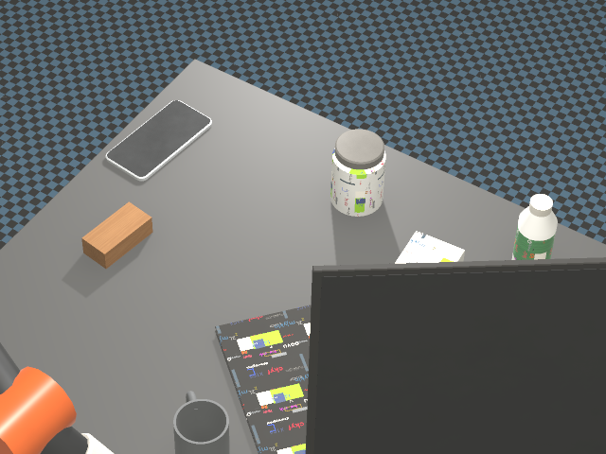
> From the jar at pixel (358, 172), how far is the block at pixel (117, 235) in m? Roughly is fine. Number only.
0.3
> Camera-to-block at pixel (117, 235) range in m? Roughly is fine. Number only.
2.3
> I'd like the distance from the camera to the jar at pixel (358, 172). Give it in m. Roughly is fine. Number only.
2.3
> what is distance of the bottle at pixel (536, 230) to the camera
Give it in m. Roughly is fine. Number only.
2.3
> How much extra distance from the camera does the surface at (56, 186) have compared with the surface at (204, 368) in m? Roughly is fine. Number only.
1.2
> What is the true 3D distance from the mug at pixel (201, 427) to the surface at (18, 54) in m? Roughly is fine. Number only.
1.8
> Find the distance between the surface at (204, 368) and the bottle at pixel (536, 230). Give it in m. Roughly is fine. Number only.
0.5
> Checking: how far is the mug at pixel (201, 427) from my camera right now in m? Roughly is fine. Number only.
2.1
